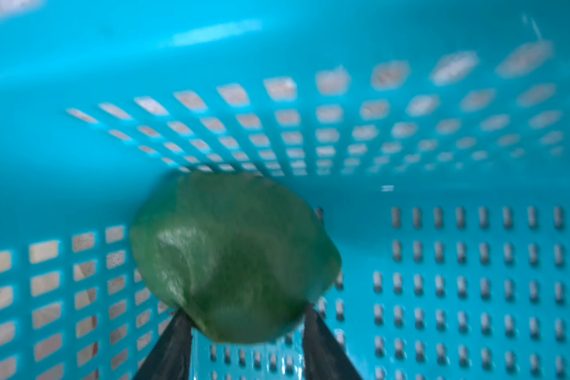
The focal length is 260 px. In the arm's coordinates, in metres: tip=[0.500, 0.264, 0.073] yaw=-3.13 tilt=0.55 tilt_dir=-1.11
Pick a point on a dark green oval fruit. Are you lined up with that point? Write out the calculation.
Dark green oval fruit: pixel (236, 253)
Going straight down, the gripper lands at: (253, 315)
Offset right in the image: about -0.004 m
Offset up in the image: about 0.024 m
Image right, in the arm's axes = (cos(yaw), sin(yaw)) = (cos(-3.13), sin(-3.13)) = (-1.000, -0.012)
Image up, in the arm's axes = (-sin(yaw), cos(yaw)) = (0.012, -1.000)
Move = offset right * image right + offset up * image up = -0.004 * (-1.000, -0.012) + 0.024 * (0.012, -1.000) = (0.004, -0.024) m
Target = tip + move = (0.500, 0.264) + (0.004, -0.024) = (0.504, 0.240) m
Distance to move = sqrt(0.004^2 + (-0.024)^2) = 0.024 m
Lined up (within 0.02 m)? 0.024 >= 0.02, so no
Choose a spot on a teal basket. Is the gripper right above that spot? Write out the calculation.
Teal basket: pixel (401, 71)
Going straight down, the gripper lands at: (253, 315)
Offset right in the image: about 0.039 m
Offset up in the image: about 0.068 m
Image right, in the arm's axes = (cos(yaw), sin(yaw)) = (cos(-3.13), sin(-3.13)) = (-1.000, -0.012)
Image up, in the arm's axes = (-sin(yaw), cos(yaw)) = (0.012, -1.000)
Move = offset right * image right + offset up * image up = 0.039 * (-1.000, -0.012) + 0.068 * (0.012, -1.000) = (-0.038, -0.068) m
Target = tip + move = (0.500, 0.264) + (-0.038, -0.068) = (0.462, 0.196) m
Distance to move = sqrt((-0.038)^2 + (-0.068)^2) = 0.078 m
Lined up (within 0.02 m)? 0.078 >= 0.02, so no
